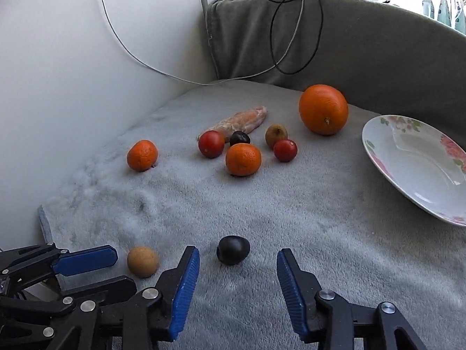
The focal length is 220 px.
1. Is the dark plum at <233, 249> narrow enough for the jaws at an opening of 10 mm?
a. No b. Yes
a. No
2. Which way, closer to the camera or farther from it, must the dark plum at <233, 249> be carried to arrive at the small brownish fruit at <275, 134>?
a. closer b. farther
b. farther
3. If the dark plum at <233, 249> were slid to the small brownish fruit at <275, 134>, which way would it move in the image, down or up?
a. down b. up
b. up
